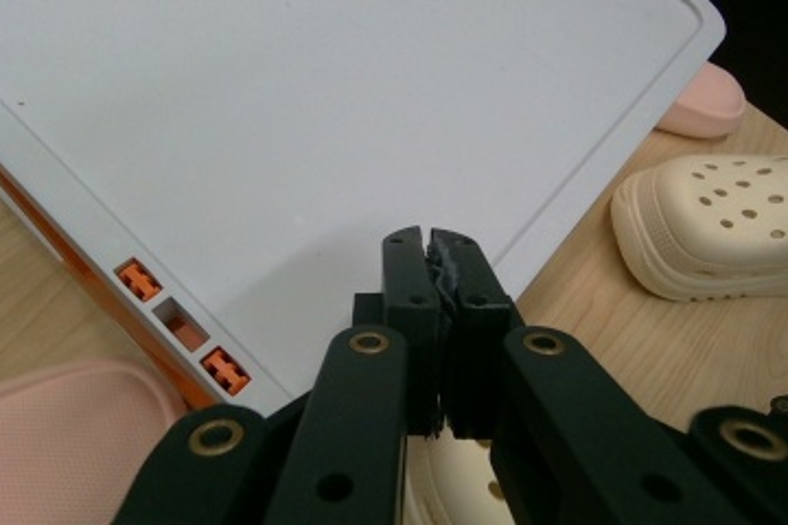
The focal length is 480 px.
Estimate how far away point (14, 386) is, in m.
0.214
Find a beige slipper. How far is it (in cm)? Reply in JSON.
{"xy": [727, 219], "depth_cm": 30.2}
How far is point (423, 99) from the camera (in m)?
0.142
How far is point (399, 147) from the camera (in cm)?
13.2
